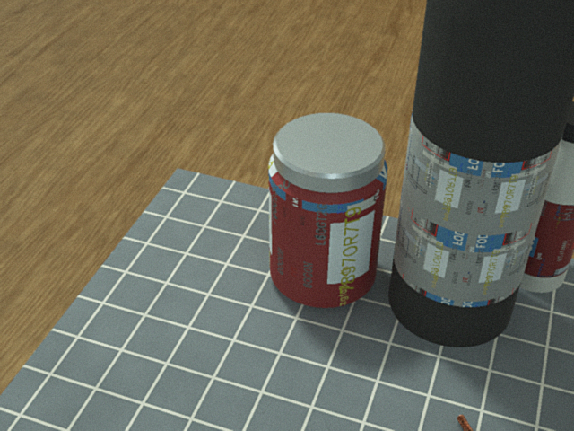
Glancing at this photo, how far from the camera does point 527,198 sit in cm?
44.8

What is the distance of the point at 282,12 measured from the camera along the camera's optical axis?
7.878ft

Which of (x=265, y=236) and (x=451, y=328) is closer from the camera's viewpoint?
(x=451, y=328)

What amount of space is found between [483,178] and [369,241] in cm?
11.0

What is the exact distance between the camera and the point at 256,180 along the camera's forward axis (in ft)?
5.738

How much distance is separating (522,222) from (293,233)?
144mm

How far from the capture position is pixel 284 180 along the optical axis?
49.4cm

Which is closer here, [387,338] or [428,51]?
[428,51]

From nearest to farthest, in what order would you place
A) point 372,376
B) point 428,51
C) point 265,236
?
1. point 428,51
2. point 372,376
3. point 265,236

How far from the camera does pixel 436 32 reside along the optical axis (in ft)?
1.325

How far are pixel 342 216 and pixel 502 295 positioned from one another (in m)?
0.117

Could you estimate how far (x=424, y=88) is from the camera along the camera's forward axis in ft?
1.410

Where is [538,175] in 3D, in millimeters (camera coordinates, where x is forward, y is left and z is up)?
(439, -143, 23)

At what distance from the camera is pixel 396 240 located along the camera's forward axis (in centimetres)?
51.9

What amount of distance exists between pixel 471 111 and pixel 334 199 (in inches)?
4.32

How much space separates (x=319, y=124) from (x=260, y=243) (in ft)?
0.419

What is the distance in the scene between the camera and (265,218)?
62.6 centimetres

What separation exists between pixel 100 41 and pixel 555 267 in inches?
75.88

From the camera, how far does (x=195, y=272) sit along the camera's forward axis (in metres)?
0.578

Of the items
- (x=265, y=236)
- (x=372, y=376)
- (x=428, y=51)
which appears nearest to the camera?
(x=428, y=51)

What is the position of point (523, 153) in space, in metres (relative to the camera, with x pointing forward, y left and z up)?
(0.422, -0.129, 0.034)

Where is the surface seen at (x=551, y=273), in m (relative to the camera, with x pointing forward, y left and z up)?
(0.552, -0.189, -0.041)
